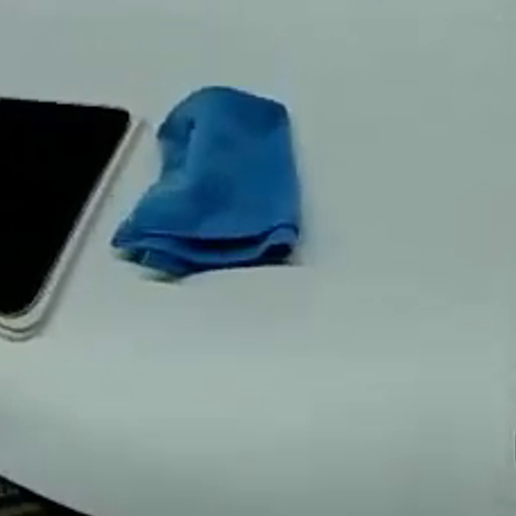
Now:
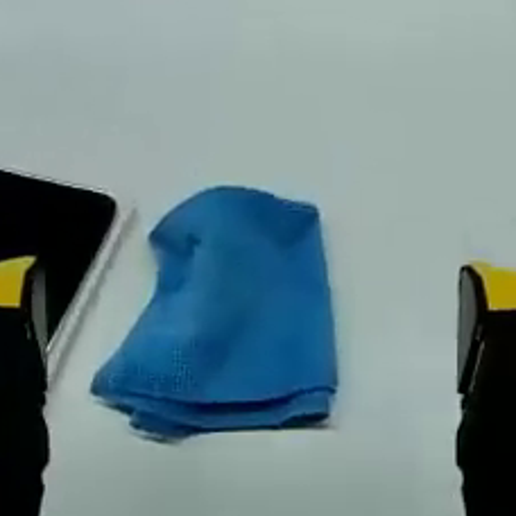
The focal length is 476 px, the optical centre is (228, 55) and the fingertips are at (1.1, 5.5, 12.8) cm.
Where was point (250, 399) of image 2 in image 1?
[234, 236]
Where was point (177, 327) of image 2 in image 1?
[179, 184]
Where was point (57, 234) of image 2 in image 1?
[79, 146]
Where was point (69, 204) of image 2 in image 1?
[90, 122]
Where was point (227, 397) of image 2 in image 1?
[217, 234]
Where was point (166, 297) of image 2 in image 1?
[169, 172]
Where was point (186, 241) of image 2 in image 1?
[185, 126]
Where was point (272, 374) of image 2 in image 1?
[251, 220]
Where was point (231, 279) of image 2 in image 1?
[218, 153]
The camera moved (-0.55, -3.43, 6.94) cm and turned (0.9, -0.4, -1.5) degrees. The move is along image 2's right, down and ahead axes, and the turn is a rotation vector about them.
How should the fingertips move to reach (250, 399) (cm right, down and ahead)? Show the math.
Same point in image 1: (234, 236)
Lens distortion: too large to triangulate
Depth by eye ≈ 13.6 cm
Right of the camera ≈ 0.8 cm
Down from the camera ≈ 12.2 cm
Offset = (right, down, depth) − fingertips = (0.8, 12.2, 13.6) − (1.1, 5.5, 12.8) = (-0.3, 6.7, 0.8) cm
Between the fingers? no
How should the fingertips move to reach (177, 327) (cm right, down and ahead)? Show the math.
Same point in image 1: (179, 184)
Lens distortion: too large to triangulate
Depth by eye ≈ 15.5 cm
Right of the camera ≈ -1.9 cm
Down from the camera ≈ 10.1 cm
Offset = (right, down, depth) − fingertips = (-1.9, 10.1, 15.5) − (1.1, 5.5, 12.8) = (-3.0, 4.6, 2.7) cm
Between the fingers? no
